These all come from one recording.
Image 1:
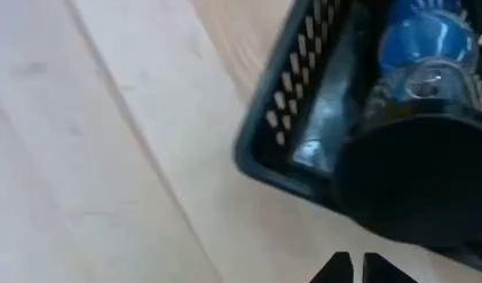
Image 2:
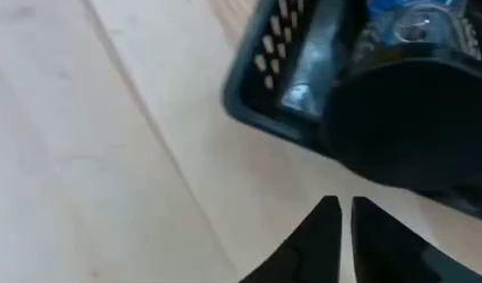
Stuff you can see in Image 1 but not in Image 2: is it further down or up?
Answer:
up
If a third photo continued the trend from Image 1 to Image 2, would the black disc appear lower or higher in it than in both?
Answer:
higher
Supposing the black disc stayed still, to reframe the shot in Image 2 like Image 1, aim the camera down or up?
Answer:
up
